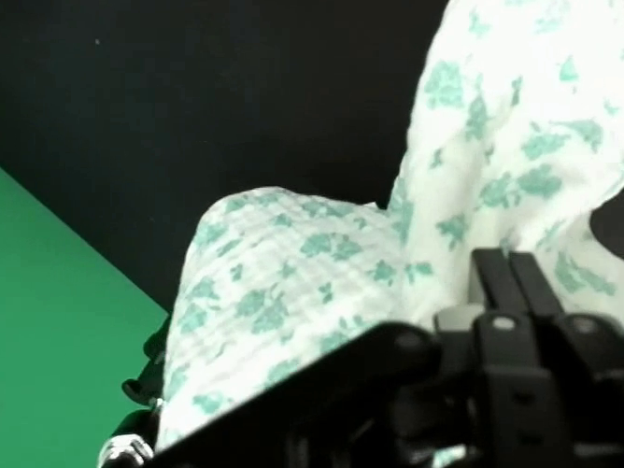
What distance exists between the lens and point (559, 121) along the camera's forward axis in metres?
0.177

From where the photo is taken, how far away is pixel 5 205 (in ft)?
1.383

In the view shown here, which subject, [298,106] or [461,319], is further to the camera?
[298,106]

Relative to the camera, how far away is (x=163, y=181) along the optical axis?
38.1cm

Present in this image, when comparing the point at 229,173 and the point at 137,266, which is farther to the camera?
the point at 137,266

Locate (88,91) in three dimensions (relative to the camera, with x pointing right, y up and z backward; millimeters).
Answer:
(-111, 72, -356)

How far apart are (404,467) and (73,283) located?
13.88 inches

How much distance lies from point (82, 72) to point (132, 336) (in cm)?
17.6

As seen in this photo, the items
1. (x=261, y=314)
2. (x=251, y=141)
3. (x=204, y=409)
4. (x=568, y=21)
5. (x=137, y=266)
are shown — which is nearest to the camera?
(x=568, y=21)

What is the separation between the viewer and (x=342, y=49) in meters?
0.287

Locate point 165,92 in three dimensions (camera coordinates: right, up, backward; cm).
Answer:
(-7.0, 6.8, -33.8)

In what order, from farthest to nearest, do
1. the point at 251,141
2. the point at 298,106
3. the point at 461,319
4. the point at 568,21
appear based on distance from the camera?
1. the point at 251,141
2. the point at 298,106
3. the point at 568,21
4. the point at 461,319

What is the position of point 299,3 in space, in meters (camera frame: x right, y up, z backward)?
(-0.005, 0.095, -0.280)

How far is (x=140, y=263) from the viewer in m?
0.437

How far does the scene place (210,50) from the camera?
31.2 cm

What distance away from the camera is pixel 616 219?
28.7 centimetres

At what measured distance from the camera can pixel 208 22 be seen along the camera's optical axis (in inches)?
11.92

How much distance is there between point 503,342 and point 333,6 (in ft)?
0.641

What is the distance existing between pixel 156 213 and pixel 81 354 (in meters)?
0.103

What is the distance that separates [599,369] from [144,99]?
0.286 metres

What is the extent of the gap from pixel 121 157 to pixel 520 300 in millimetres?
287

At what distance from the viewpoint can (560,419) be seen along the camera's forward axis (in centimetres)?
9.0

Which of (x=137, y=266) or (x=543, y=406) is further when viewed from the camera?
(x=137, y=266)
